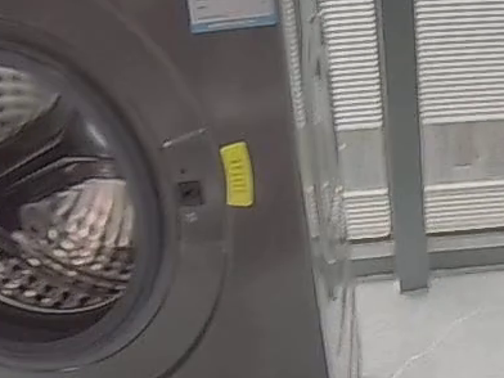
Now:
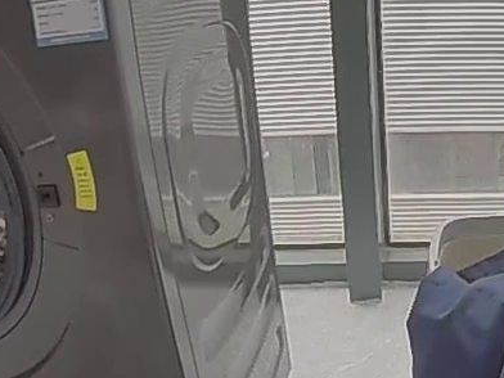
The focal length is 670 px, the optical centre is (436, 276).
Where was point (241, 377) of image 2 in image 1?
[349, 371]
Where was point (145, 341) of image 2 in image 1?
[292, 339]
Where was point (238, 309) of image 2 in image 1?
[343, 303]
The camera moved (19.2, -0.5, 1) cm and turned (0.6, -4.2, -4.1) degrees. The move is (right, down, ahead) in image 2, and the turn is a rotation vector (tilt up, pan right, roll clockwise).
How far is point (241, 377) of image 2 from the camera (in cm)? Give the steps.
In image 1: (349, 371)
Lens distortion: too large to triangulate
Depth ≈ 82.9 cm
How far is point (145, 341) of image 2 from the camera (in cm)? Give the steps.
In image 1: (292, 339)
Lens distortion: too large to triangulate
Depth ≈ 62.9 cm
